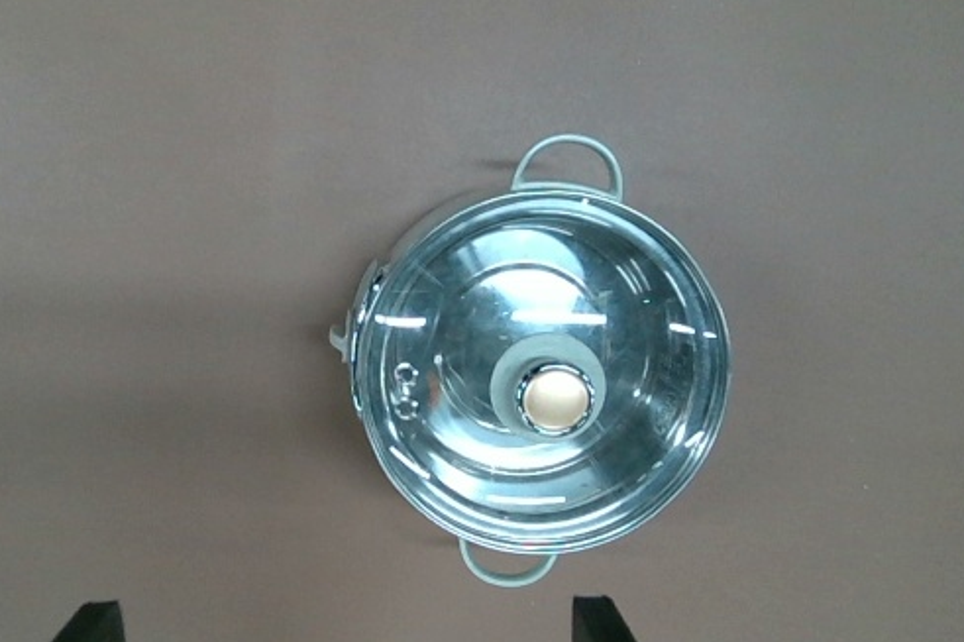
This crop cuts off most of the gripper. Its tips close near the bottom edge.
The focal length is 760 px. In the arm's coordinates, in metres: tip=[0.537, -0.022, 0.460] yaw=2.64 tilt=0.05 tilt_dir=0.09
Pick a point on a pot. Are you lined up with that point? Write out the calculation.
Pot: at (536, 350)
Spot straight below the gripper: (402, 345)
Offset right in the picture ≈ 0.083 m
Offset up in the picture ≈ 0.006 m
Picture right, in the arm's axes = (cos(yaw), sin(yaw)) = (cos(2.64), sin(2.64)) = (-0.877, 0.481)
Picture up, in the arm's axes = (-sin(yaw), cos(yaw)) = (-0.481, -0.877)
Move = offset right × picture right + offset up × picture up = 0.083 × (-0.877, 0.481) + 0.006 × (-0.481, -0.877) = (-0.076, 0.035) m
Goal = tip + move = (0.537, -0.022) + (-0.076, 0.035) = (0.461, 0.013) m
Distance to move = √((-0.076)² + 0.035²) = 0.084 m
Lined up (within 0.02 m)? 0.084 ≥ 0.02, so no
